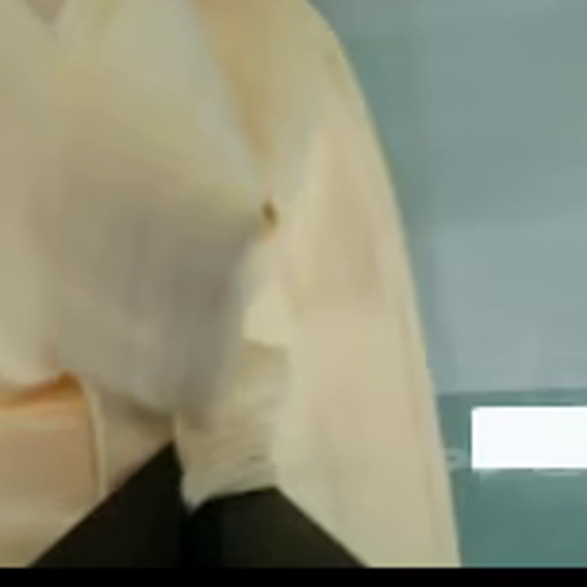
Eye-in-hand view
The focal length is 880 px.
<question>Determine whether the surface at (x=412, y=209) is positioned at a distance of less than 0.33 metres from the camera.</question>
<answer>Yes.</answer>
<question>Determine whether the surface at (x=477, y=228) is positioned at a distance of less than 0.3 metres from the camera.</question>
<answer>Yes.</answer>
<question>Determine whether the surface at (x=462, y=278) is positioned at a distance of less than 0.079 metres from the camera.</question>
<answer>No.</answer>
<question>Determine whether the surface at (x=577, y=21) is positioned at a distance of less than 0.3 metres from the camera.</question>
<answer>Yes.</answer>
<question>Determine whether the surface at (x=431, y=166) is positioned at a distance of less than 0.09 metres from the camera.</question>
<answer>No.</answer>
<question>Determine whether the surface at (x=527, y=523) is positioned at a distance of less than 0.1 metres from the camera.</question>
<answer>No.</answer>
